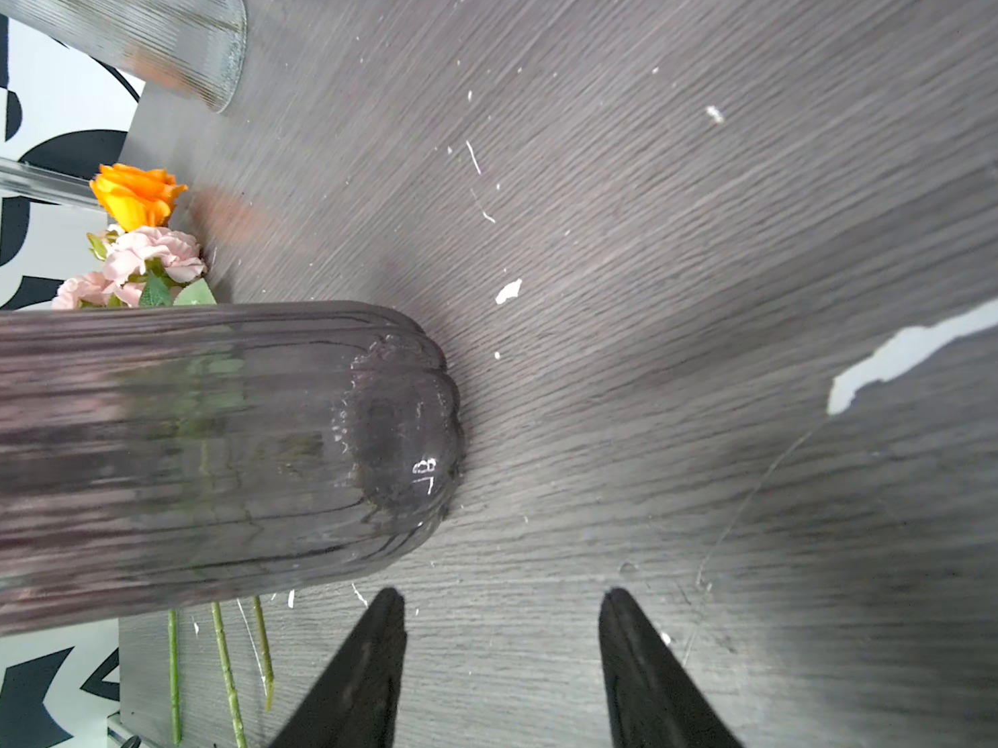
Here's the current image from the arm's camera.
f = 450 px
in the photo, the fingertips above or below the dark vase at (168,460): below
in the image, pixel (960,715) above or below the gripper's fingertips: below
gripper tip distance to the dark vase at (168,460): 100 mm
